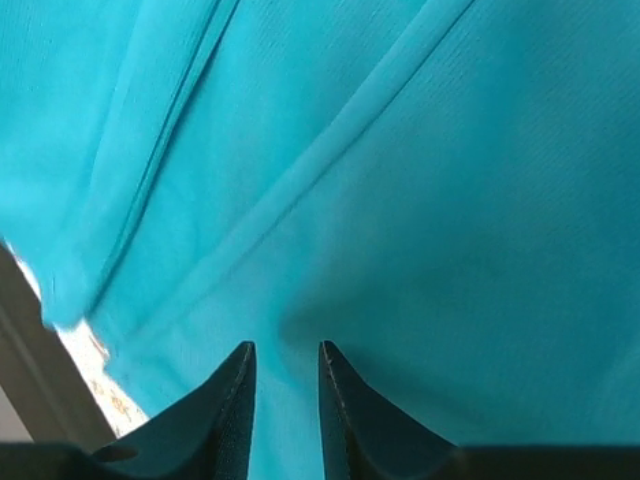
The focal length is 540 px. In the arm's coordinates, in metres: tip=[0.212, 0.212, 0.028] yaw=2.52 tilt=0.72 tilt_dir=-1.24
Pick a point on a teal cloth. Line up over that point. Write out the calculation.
Teal cloth: at (443, 162)
Spot straight below the gripper: (311, 332)
Gap right in the picture: about 0.032 m
Gap up in the picture: about 0.055 m
Picture right, in the arm's axes = (cos(yaw), sin(yaw)) = (cos(2.52), sin(2.52)) = (-0.813, 0.582)
Picture up, in the arm's axes = (-sin(yaw), cos(yaw)) = (-0.582, -0.813)
Move = gap right * picture right + gap up * picture up = 0.032 * (-0.813, 0.582) + 0.055 * (-0.582, -0.813) = (-0.058, -0.026) m
Target = tip + move = (0.212, 0.212) + (-0.058, -0.026) = (0.154, 0.186) m
Distance to move = sqrt((-0.058)^2 + (-0.026)^2) = 0.064 m
Lined up before the move (within 0.02 m)? 0.064 >= 0.02, so no
